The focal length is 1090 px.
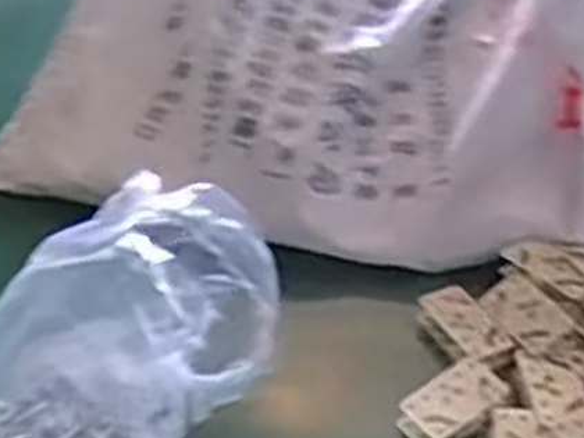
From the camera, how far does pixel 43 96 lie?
3.457 ft

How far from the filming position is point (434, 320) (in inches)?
34.28

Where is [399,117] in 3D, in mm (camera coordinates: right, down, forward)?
(98, -93, 990)

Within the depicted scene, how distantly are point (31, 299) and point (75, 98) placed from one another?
1.117 ft

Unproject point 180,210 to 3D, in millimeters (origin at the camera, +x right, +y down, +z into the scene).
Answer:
(-74, -6, 739)

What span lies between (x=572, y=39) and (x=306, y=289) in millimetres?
315

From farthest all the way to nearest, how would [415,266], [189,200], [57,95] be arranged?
[57,95] > [415,266] > [189,200]

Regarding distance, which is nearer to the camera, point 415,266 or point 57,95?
point 415,266

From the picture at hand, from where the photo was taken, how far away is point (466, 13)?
1.075m

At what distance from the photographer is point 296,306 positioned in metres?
0.929

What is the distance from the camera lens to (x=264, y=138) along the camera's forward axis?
93.6 centimetres

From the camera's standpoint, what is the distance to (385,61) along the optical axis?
1.004 metres

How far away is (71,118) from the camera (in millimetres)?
1017

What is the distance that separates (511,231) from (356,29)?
25.1 centimetres

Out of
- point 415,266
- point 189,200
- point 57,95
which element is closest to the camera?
point 189,200

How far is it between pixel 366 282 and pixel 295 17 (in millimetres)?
264

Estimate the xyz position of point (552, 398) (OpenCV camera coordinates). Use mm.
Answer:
(191, 131, 797)

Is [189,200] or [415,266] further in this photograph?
[415,266]

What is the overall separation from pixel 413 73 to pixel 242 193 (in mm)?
218

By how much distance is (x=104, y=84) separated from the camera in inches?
39.68

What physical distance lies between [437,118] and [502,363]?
25.5cm

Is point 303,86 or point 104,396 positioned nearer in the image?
point 104,396

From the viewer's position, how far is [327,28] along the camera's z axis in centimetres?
101.8
